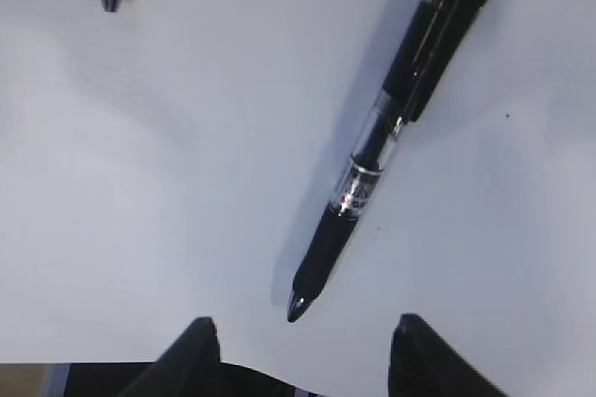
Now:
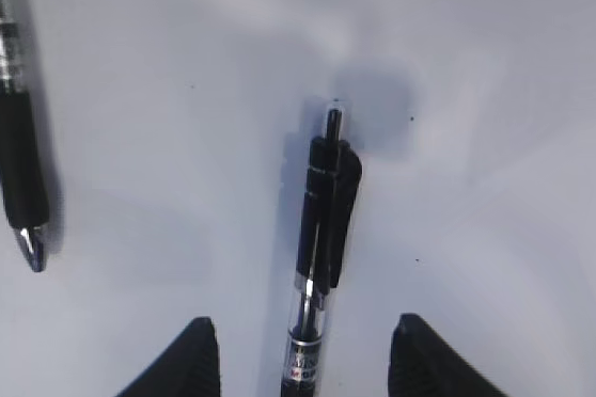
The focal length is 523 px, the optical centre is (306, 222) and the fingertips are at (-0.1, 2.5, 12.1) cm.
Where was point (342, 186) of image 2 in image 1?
out of view
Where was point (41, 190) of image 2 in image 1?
out of view
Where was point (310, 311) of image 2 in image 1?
[381, 138]
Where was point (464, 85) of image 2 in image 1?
out of view
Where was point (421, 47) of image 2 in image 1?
out of view
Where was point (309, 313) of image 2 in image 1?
[379, 140]
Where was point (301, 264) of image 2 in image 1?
[391, 81]
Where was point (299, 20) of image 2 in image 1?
out of view
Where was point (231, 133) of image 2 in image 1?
out of view
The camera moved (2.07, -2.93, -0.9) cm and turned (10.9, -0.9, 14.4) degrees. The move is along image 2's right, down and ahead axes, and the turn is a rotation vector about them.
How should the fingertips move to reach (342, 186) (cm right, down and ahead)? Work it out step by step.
Same point in image 1: out of view, so can't triangulate
Depth ≈ 15.3 cm
Right of the camera = (x - centre x) × depth / focal length = (342 - 306) × 15.3 / 523 = 1.1 cm
Down from the camera = (y - centre y) × depth / focal length = (186 - 222) × 15.3 / 523 = -1.1 cm
From the fingertips = (right, down, depth) - fingertips = (1.1, -1.1, 15.3) - (-0.1, 2.5, 12.1) = (1.2, -3.6, 3.2) cm
Between the fingers? no
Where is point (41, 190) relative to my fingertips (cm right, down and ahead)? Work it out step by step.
Same point in image 1: out of view, so can't triangulate
Depth ≈ 15.1 cm
Right of the camera = (x - centre x) × depth / focal length = (41 - 306) × 15.1 / 523 = -7.7 cm
Down from the camera = (y - centre y) × depth / focal length = (190 - 222) × 15.1 / 523 = -0.9 cm
From the fingertips = (right, down, depth) - fingertips = (-7.7, -0.9, 15.1) - (-0.1, 2.5, 12.1) = (-7.6, -3.4, 3.0) cm
Between the fingers? no
